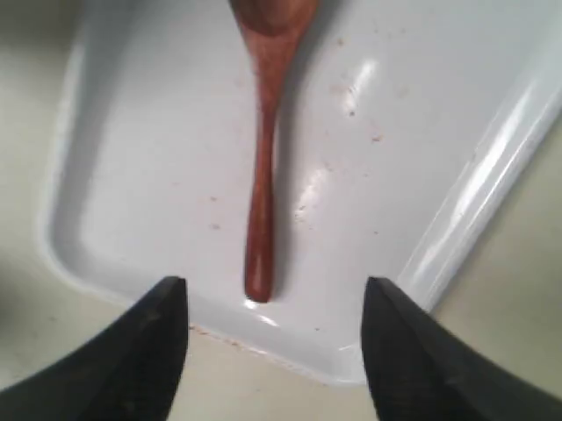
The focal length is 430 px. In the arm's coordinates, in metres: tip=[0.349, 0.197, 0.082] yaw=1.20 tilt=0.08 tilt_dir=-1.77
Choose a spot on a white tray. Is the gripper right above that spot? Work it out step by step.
White tray: at (420, 104)
Going straight down, the gripper lands at: (292, 187)
Offset right in the image ≈ 0.056 m
Offset up in the image ≈ 0.042 m
Image right, in the arm's axes = (cos(yaw), sin(yaw)) = (cos(1.20), sin(1.20)) = (0.362, 0.932)
Image up, in the arm's axes = (-sin(yaw), cos(yaw)) = (-0.932, 0.362)
Move = offset right · image right + offset up · image up = 0.056 · (0.362, 0.932) + 0.042 · (-0.932, 0.362) = (-0.019, 0.067) m
New position = tip + move = (0.349, 0.197) + (-0.019, 0.067) = (0.330, 0.264) m
Length of the move = √((-0.019)² + 0.067²) = 0.070 m
Lined up (within 0.02 m)? 0.070 ≥ 0.02, so no
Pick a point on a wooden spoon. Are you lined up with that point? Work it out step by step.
Wooden spoon: at (274, 25)
Going straight down, the gripper lands at: (292, 187)
Offset right in the image ≈ -0.009 m
Offset up in the image ≈ 0.073 m
Image right, in the arm's axes = (cos(yaw), sin(yaw)) = (cos(1.20), sin(1.20)) = (0.362, 0.932)
Image up, in the arm's axes = (-sin(yaw), cos(yaw)) = (-0.932, 0.362)
Move = offset right · image right + offset up · image up = -0.009 · (0.362, 0.932) + 0.073 · (-0.932, 0.362) = (-0.071, 0.018) m
New position = tip + move = (0.349, 0.197) + (-0.071, 0.018) = (0.278, 0.215) m
Length of the move = √((-0.071)² + 0.018²) = 0.073 m
Lined up (within 0.02 m)? 0.073 ≥ 0.02, so no
